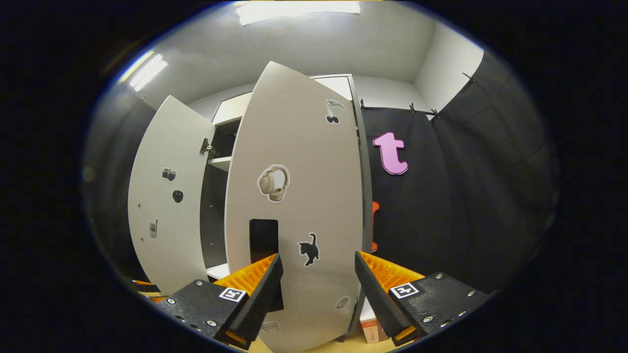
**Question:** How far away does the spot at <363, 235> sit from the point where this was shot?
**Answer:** 11.5 inches

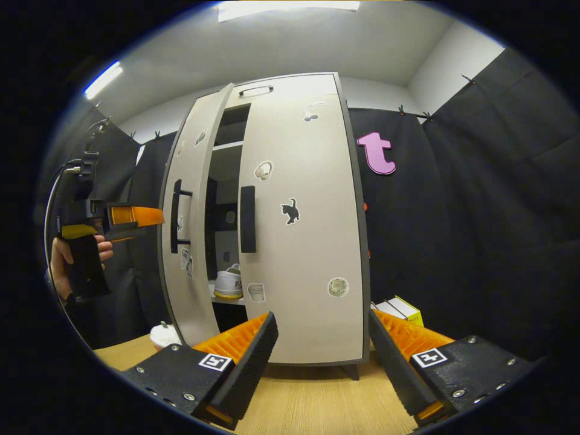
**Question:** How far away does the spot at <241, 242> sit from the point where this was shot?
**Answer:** 14.2 inches

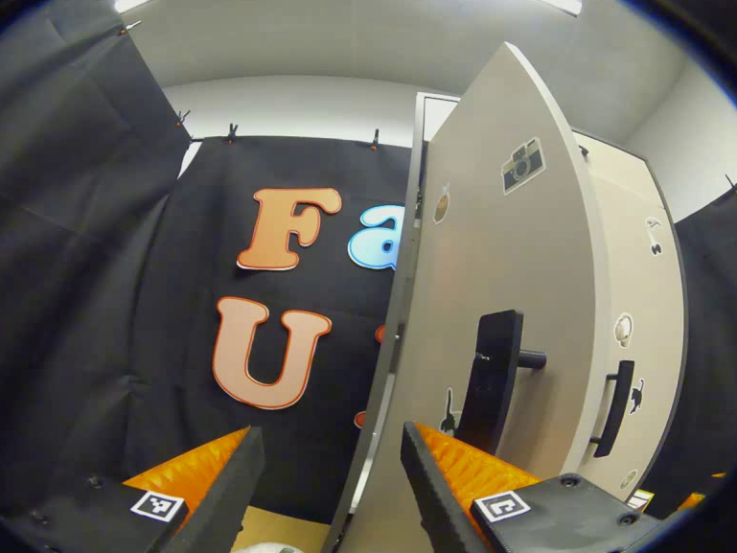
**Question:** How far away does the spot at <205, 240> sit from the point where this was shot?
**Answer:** 32.6 inches

